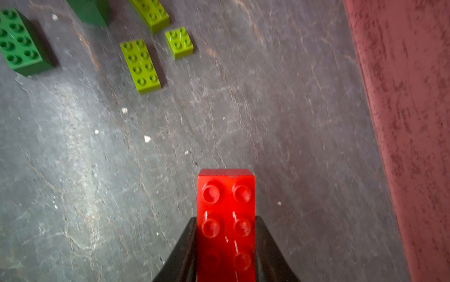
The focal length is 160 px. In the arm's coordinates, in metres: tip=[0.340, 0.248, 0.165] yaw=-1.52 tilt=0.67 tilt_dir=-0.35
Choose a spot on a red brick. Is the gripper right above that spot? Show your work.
Red brick: at (225, 207)
Going straight down, the gripper lands at: (223, 228)
Error right in the picture ≈ -0.003 m
Error up in the picture ≈ 0.014 m
Picture right, in the arm's axes = (cos(yaw), sin(yaw)) = (cos(-1.52), sin(-1.52)) = (0.051, -0.999)
Picture up, in the arm's axes = (-sin(yaw), cos(yaw)) = (0.999, 0.051)
Move = error right × picture right + error up × picture up = -0.003 × (0.051, -0.999) + 0.014 × (0.999, 0.051) = (0.014, 0.004) m
Goal = tip + move = (0.340, 0.248) + (0.014, 0.004) = (0.354, 0.252) m
Distance to move = √(0.014² + 0.004²) = 0.015 m
Lined up (within 0.02 m)? 0.015 < 0.02, so yes
